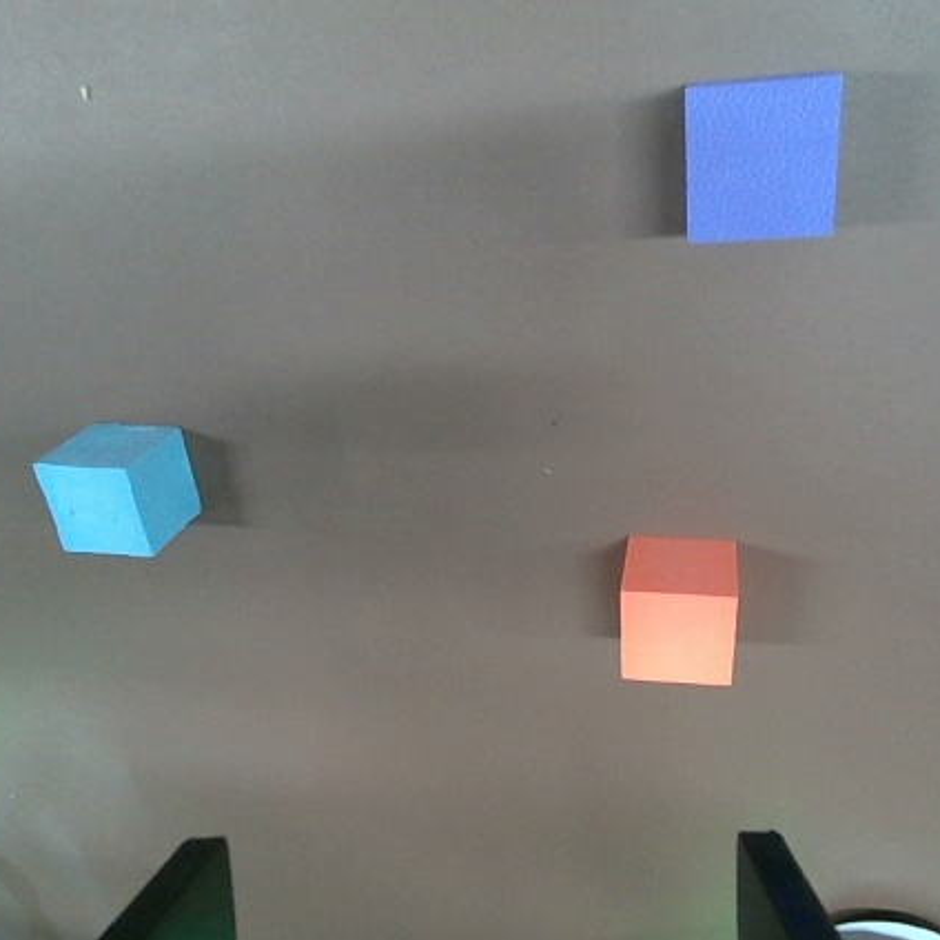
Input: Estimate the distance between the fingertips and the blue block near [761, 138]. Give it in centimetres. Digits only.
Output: 30.5
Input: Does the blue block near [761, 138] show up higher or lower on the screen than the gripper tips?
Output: higher
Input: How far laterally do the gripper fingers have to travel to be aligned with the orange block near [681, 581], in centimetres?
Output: right 9.1
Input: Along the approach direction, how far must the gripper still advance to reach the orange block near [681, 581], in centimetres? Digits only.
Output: 31.1
